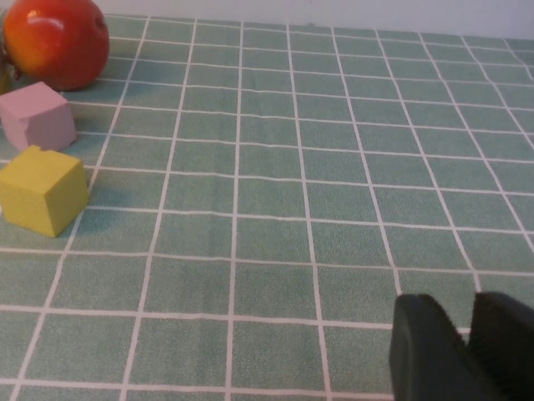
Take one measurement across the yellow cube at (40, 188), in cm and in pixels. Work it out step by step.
Actual size ≈ 4.9 cm
Opposite edges: (26, 228), (55, 151)
Apparent size = √((55 - 26)² + (228 - 151)²) = 82 px
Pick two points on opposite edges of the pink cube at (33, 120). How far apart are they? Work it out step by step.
Actual size ≈ 4.9 cm
Opposite edges: (4, 130), (70, 109)
Apparent size = √((70 - 4)² + (130 - 109)²) = 69 px
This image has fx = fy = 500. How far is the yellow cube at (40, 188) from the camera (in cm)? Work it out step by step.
Depth = focal length · actual size / apparent size = 500 · 4.9 / 82 = 29.9 cm
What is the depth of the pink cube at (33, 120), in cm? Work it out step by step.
Depth = focal length · actual size / apparent size = 500 · 4.9 / 69 = 35.5 cm
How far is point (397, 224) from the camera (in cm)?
32.9
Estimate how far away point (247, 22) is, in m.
0.541
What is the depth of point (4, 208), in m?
0.300
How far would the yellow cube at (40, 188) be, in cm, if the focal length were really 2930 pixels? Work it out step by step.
Depth = focal length · actual size / apparent size = 2930 · 4.9 / 82 = 175.1 cm
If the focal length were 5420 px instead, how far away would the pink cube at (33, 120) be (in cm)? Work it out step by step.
Depth = focal length · actual size / apparent size = 5420 · 4.9 / 69 = 384.9 cm
